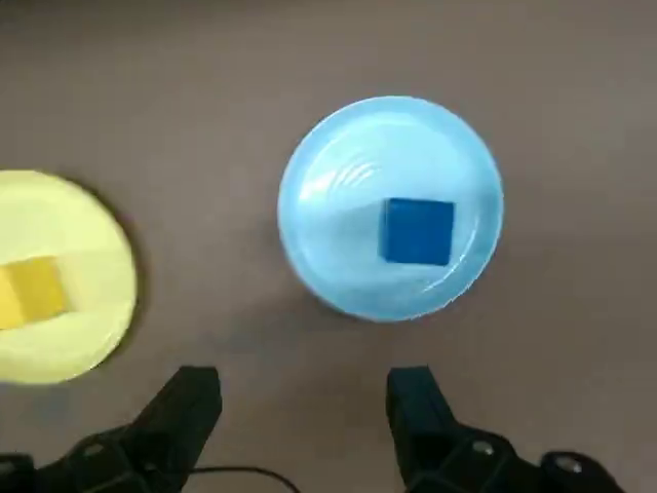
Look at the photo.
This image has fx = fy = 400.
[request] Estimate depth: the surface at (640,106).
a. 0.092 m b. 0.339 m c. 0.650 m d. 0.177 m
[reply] b
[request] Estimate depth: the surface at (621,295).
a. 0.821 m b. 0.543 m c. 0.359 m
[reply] c
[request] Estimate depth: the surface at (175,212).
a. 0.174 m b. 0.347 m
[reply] b
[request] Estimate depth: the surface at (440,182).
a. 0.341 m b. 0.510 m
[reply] a
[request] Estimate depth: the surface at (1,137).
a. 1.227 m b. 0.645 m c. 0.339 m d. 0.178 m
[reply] c
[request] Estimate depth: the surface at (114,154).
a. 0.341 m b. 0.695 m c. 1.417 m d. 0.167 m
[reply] a
